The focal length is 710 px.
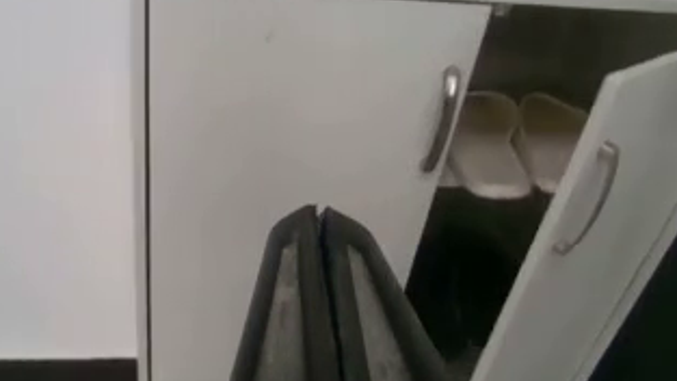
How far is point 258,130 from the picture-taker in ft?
1.90

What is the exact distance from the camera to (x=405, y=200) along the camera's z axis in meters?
0.67

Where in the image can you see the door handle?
(602, 195)

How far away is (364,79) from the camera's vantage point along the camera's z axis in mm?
579

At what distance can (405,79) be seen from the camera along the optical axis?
589 millimetres

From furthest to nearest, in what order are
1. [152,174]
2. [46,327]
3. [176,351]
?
[46,327]
[176,351]
[152,174]

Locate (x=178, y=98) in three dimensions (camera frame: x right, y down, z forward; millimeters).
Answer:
(-124, -71, 539)

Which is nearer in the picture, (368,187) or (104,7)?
(368,187)

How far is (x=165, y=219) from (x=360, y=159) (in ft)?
0.58

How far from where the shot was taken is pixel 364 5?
542mm

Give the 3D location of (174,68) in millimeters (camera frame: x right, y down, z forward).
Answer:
(-124, -91, 524)

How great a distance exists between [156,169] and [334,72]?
163mm

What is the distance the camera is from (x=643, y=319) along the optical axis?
3.320ft

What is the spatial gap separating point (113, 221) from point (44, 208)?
9.6 cm

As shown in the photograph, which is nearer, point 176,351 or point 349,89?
point 349,89

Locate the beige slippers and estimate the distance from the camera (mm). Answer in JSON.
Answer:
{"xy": [522, 137], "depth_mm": 813}

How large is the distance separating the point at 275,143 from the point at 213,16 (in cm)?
12.3

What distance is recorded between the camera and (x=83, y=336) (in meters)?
1.08

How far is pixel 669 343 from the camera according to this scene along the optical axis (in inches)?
38.13
